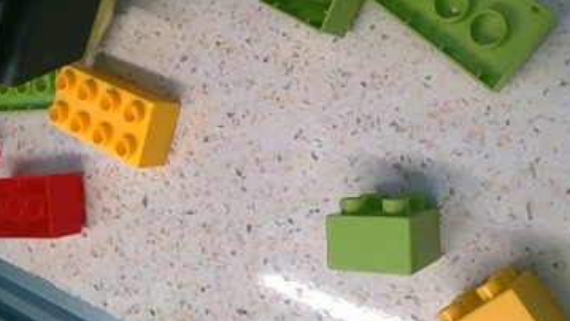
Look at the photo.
Query: Tap the small green brick at 380,235 on its side farthest from the yellow lego at 115,116. Does it scoot right or left as the camera sees it?
[A] left
[B] right
Result: A
Query: Laying a cloth over one half of the frame, left or right, which half leaves the small green brick at 380,235 uncovered?
[A] right
[B] left
Result: B
Query: A card covers exactly one half of the image, left or right. Which half must it be if the yellow lego at 115,116 is hidden?
[A] right
[B] left
Result: B
